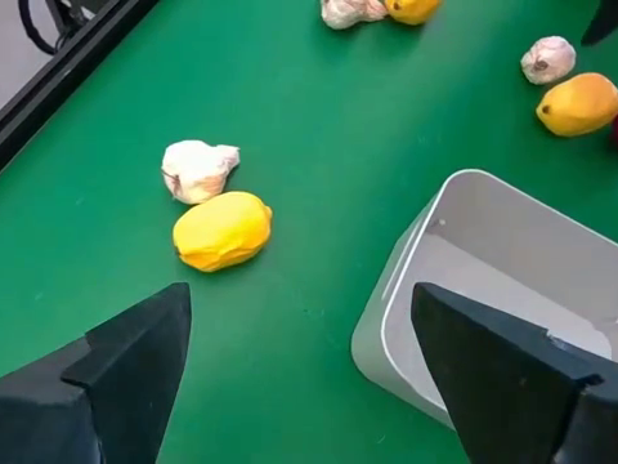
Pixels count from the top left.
Which way should the gripper drift, right or left, to steer clear of the off-white garlic bulb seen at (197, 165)?
[A] left
[B] right
B
Were the wrist camera rolled upside down about its lens axis, would the yellow lemon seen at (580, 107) show up to the left or right of the off-white garlic bulb?
[A] left
[B] right
A
